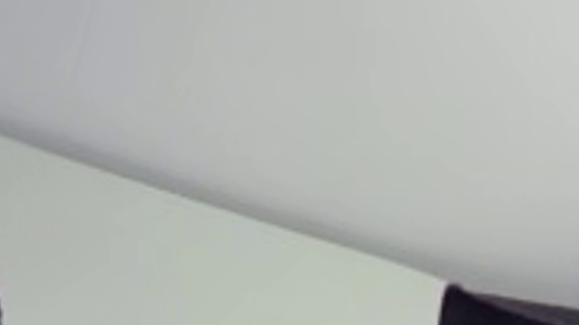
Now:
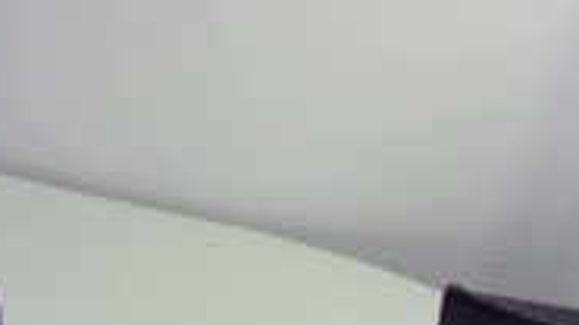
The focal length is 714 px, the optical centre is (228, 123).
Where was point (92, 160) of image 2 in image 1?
[231, 173]
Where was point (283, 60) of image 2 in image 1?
[470, 89]
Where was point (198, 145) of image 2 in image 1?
[357, 170]
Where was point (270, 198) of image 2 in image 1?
[430, 234]
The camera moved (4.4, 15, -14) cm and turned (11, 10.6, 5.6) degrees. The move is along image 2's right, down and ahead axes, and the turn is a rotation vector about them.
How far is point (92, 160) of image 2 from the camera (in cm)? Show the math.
In image 1: (231, 173)
Lens distortion: small
With the camera's turn undone = (231, 173) rotated by (-11, -10.6, -5.6) degrees = (107, 323)
Shift in y = 323 − 160 = 163 px
Pixels from centre = 323 − 123 = 200 px
Depth = (focal length × move down − pixels from centre × move ahead) ÷ shift = (714 × 15 − 200 × (-14)) ÷ 163 = (10710 − (-2800)) ÷ 163 = 13510 ÷ 163 = 82.9 cm
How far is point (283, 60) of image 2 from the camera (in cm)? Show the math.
In image 1: (470, 89)
Lens distortion: too large to triangulate
Depth by eye ≈ 80.8 cm
